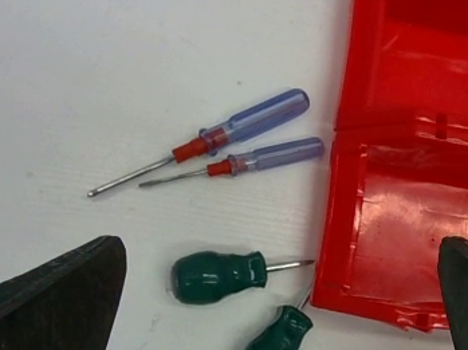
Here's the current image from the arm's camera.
* **jaw tip to the bin at (457, 137) distance:** 20.5 centimetres
